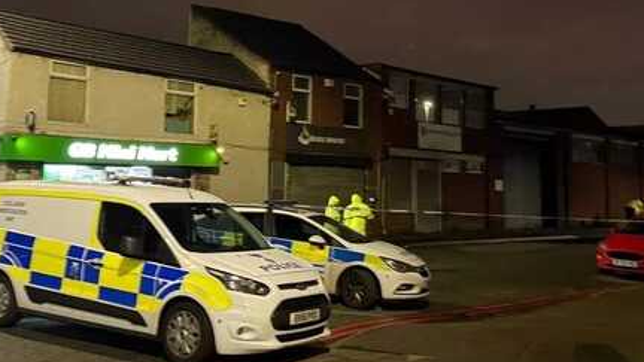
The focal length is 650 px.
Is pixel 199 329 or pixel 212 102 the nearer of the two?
pixel 199 329

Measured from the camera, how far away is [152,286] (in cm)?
703

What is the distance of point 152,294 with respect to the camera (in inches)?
277

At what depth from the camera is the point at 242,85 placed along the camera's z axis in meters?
23.1

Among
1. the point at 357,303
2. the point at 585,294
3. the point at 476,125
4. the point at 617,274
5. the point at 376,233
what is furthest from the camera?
the point at 476,125

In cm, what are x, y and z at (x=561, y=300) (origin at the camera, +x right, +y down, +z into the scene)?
(460, 229, 1250)

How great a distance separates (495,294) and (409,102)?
634 inches

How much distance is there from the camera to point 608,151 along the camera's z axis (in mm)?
36761

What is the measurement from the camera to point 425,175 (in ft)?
92.9

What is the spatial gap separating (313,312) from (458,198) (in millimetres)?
22914

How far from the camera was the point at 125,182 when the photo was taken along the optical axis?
8.43m

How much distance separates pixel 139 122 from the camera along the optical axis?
20.8 m

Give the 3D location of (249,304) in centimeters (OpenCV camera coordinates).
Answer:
(-74, 127, 665)

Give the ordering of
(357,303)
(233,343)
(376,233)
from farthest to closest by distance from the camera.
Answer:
1. (376,233)
2. (357,303)
3. (233,343)

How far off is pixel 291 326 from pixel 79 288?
2611 mm

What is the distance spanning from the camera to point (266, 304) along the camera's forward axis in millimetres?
6712

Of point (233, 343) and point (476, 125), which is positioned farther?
point (476, 125)

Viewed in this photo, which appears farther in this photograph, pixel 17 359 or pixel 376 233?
pixel 376 233

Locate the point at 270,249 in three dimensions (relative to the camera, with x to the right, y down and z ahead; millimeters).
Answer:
(-623, 831, 7884)

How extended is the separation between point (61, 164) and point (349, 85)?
11.6 meters

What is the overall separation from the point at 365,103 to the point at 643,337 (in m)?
18.5

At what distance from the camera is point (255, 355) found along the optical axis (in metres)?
7.40

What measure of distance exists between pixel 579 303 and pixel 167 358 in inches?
326
